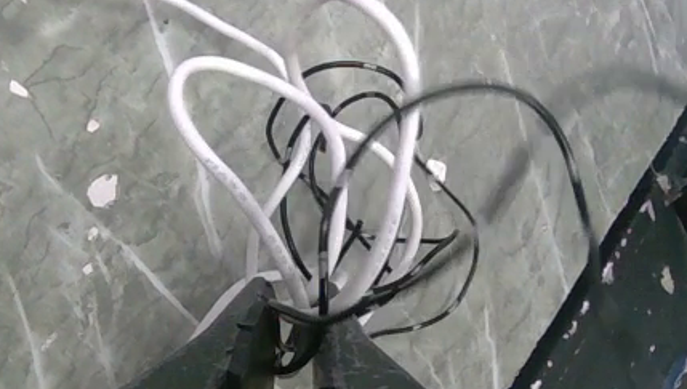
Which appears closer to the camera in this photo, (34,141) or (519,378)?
(34,141)

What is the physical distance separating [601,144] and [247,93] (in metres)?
0.159

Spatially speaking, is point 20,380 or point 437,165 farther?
point 437,165

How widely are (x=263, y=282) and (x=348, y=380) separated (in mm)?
64

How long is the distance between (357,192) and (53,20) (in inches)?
3.65

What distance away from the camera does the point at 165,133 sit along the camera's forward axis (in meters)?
0.170

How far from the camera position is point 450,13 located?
0.236 metres

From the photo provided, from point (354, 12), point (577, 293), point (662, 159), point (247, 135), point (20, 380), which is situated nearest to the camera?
point (20, 380)

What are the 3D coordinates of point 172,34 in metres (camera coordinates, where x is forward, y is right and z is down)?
(0.175, -0.043, -0.040)

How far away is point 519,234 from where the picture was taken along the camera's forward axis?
243 mm

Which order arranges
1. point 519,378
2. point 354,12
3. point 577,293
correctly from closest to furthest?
point 354,12 < point 519,378 < point 577,293

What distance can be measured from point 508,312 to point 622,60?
12.9 centimetres

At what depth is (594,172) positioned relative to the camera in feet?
0.898

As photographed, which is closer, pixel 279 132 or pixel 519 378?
pixel 279 132

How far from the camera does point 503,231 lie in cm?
23.8

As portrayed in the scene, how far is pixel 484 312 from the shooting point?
229mm

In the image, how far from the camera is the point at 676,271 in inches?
11.73

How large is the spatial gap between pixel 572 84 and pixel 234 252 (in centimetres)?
16.1

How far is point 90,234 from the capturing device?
0.513 ft

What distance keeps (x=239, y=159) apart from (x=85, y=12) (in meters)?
0.051

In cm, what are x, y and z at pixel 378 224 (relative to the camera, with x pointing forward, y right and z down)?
(20.7, 1.0, 0.9)

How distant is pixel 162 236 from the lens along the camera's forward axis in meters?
0.166

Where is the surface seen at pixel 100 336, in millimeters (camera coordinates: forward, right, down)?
(155, -55, 32)
